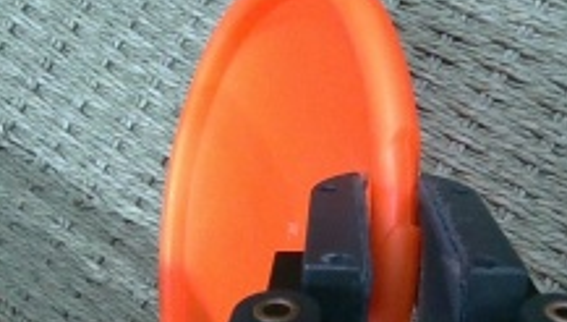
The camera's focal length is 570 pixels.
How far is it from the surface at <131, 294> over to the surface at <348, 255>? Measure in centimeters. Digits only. 17.4
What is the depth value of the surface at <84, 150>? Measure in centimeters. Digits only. 24.9
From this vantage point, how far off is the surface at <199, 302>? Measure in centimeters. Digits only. 20.5
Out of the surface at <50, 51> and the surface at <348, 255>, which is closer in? surface at <348, 255>
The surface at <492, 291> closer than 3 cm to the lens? No
